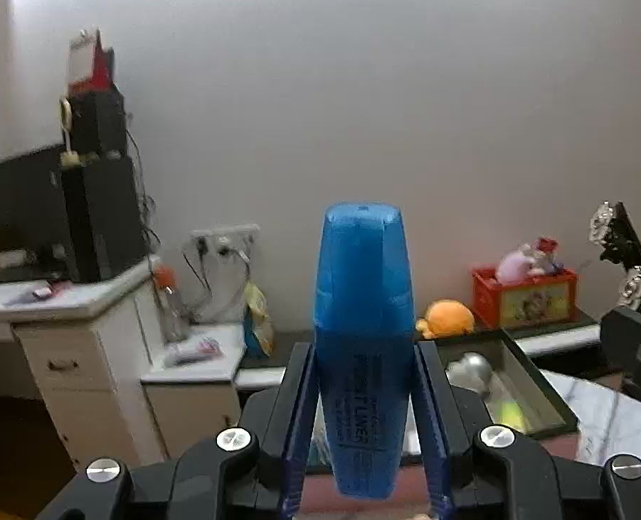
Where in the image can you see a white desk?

(36, 315)

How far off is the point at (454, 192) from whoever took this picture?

Approximately 1.42 metres.

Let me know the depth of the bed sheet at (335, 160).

I don't see any bed sheet in this image.

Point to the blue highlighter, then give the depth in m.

(365, 343), 0.10 metres

